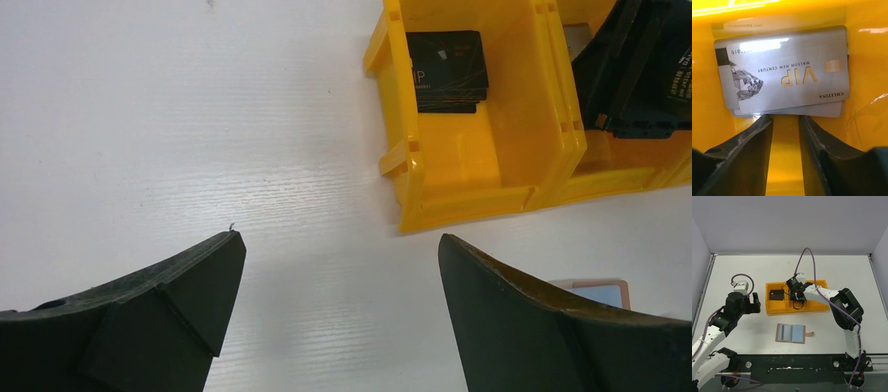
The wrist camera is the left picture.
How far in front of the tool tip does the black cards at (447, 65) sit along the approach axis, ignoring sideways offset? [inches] Around 8.0 in forward.
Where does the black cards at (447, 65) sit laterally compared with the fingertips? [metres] It comes to 0.086 m right.
